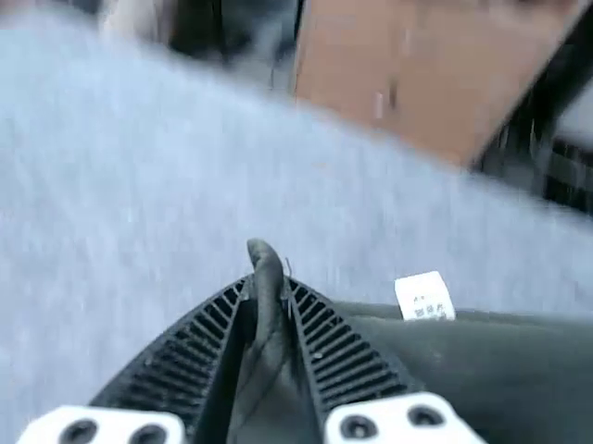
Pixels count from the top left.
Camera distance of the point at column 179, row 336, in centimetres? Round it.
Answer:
10
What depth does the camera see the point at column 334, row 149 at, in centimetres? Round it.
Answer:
31
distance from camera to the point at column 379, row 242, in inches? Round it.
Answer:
10
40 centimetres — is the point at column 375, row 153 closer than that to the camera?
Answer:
Yes
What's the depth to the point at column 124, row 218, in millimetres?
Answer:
269
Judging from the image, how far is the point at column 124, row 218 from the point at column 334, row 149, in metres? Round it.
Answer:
0.15
